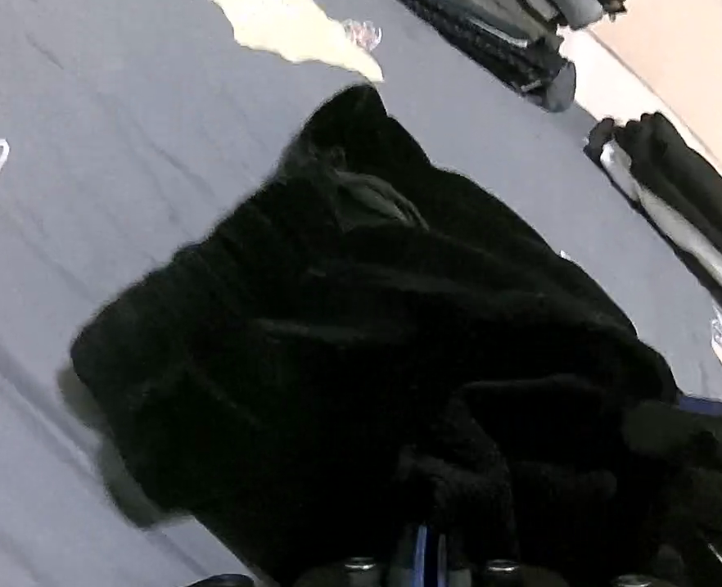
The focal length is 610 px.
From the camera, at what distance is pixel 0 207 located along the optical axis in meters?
0.256

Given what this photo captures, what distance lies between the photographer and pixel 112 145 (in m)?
0.327

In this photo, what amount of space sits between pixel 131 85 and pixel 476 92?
50.5 cm

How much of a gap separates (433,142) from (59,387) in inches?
17.38

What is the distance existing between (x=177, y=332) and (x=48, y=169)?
163 millimetres

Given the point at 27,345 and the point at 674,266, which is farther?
the point at 674,266

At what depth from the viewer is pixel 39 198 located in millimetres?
273

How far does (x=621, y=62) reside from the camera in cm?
167.0

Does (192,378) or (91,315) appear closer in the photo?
(192,378)

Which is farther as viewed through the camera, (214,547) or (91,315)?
(91,315)

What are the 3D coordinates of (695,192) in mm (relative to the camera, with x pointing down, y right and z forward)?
(-160, 472, 787)

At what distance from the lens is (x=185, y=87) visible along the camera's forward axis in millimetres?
406

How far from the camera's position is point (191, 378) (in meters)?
0.184

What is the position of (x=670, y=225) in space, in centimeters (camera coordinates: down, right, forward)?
(-11.2, 44.8, 82.1)

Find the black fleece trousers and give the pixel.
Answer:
(353,339)

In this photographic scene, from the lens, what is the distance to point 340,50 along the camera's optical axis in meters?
0.611

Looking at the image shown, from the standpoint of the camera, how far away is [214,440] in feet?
0.596

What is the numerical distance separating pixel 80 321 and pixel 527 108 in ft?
2.498
